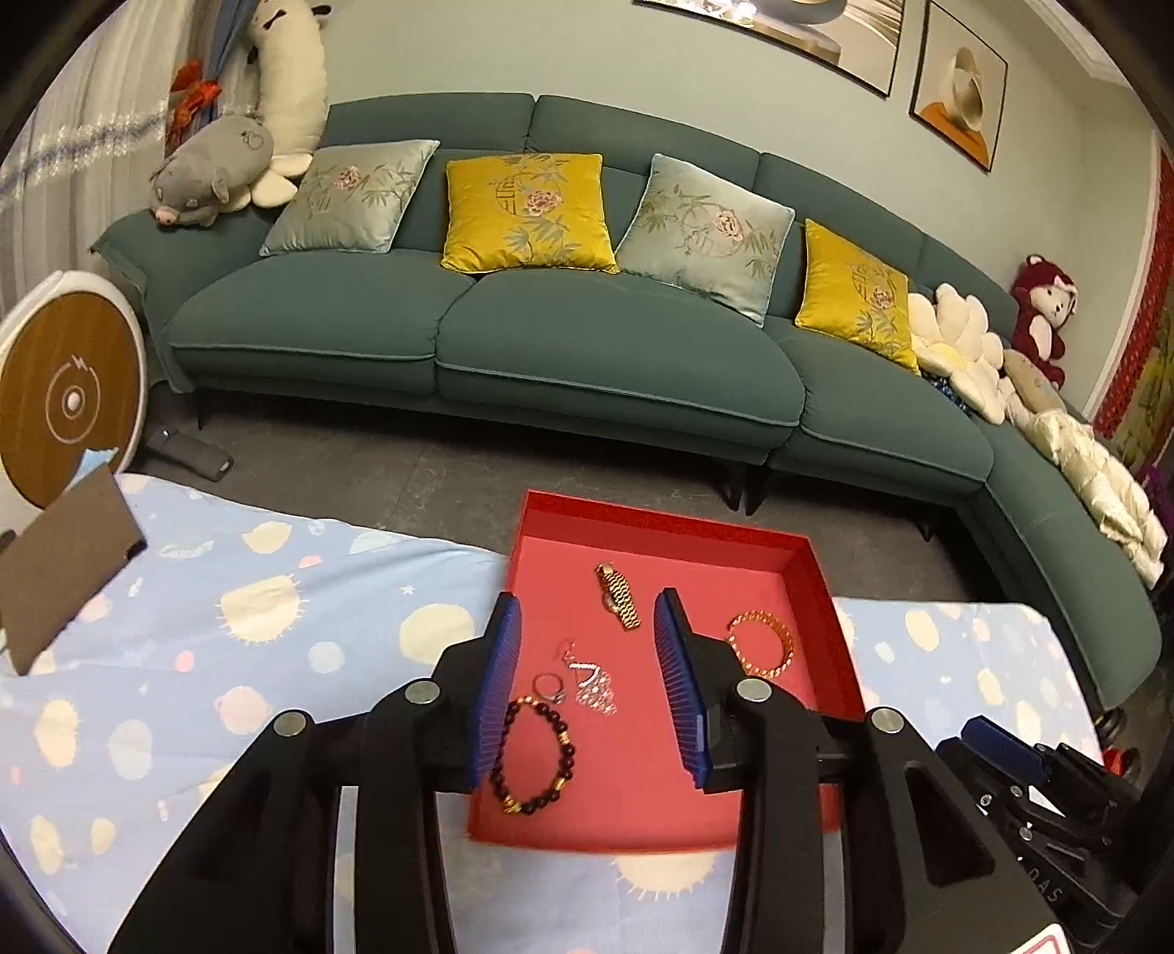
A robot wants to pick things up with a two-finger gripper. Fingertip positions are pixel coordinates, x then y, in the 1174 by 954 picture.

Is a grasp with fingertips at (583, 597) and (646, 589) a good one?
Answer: Yes

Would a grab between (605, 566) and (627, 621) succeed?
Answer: No

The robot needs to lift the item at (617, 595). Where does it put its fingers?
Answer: [[593, 597], [635, 584]]

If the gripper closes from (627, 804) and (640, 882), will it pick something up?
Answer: No

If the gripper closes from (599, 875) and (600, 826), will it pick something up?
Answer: Yes

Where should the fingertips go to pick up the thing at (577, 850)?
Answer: [[586, 870], [588, 830]]

